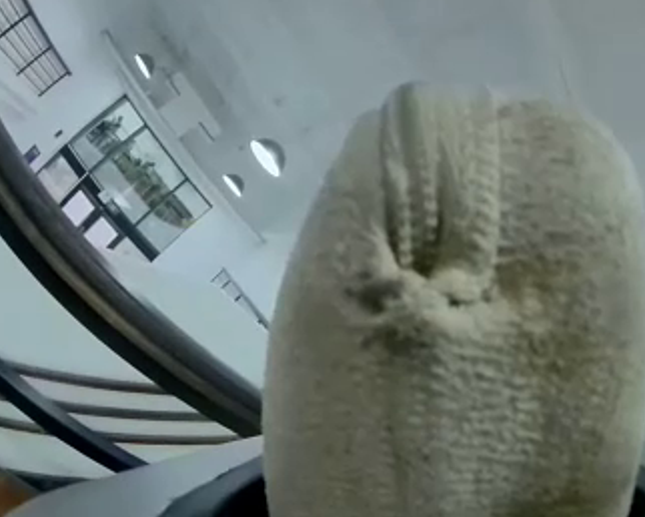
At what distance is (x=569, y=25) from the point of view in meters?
1.27

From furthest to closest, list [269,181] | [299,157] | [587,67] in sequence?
1. [269,181]
2. [299,157]
3. [587,67]

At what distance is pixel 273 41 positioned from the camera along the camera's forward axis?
3654 mm

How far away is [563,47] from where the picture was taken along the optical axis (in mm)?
1389

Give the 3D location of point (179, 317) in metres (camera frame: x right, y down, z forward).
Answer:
(-0.816, 0.316, 1.738)

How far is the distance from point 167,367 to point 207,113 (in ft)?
19.78

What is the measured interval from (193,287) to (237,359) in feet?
1.67

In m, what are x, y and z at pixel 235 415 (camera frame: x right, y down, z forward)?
(-0.148, 0.240, 0.460)

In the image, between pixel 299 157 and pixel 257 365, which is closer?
pixel 257 365

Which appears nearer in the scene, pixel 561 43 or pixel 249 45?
pixel 561 43

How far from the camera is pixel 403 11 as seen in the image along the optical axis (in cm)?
220.8

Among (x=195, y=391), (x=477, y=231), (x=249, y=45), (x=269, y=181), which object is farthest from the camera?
(x=269, y=181)

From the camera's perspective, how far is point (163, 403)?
5.620ft

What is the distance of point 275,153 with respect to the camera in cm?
355.4

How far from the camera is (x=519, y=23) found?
1.54 meters

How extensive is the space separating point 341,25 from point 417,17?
0.95 meters

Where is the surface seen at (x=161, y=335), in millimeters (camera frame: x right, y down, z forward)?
(-224, 100, 415)

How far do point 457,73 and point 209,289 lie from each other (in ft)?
8.31

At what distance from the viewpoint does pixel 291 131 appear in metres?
4.71

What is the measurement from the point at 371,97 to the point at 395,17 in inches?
38.11

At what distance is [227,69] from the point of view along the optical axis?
4743mm

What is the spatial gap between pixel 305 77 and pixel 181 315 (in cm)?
332.2
